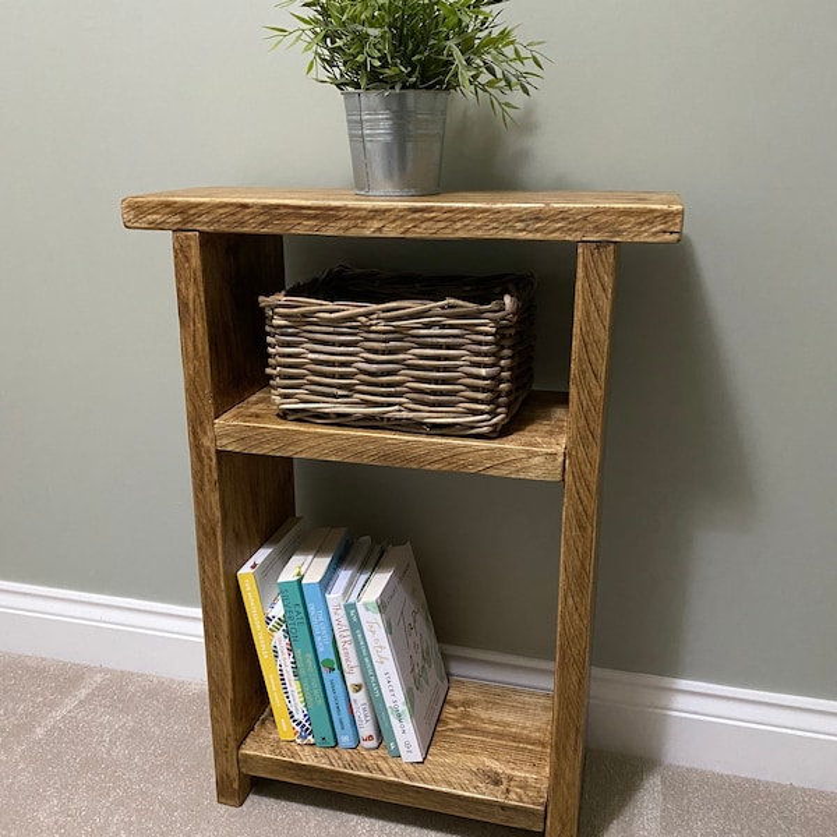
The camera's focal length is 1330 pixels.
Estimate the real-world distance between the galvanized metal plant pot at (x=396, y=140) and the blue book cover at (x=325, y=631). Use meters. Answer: 0.54 metres
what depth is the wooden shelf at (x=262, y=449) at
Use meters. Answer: 1.41 metres
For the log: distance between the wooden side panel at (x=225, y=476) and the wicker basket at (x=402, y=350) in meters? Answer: 0.26 metres
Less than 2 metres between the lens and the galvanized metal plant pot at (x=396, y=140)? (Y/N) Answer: Y
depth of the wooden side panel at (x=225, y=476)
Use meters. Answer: 1.46 metres
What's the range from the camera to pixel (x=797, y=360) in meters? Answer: 1.49 metres
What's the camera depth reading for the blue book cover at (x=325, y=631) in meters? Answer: 1.48 metres
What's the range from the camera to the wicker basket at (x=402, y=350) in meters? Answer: 1.34 metres
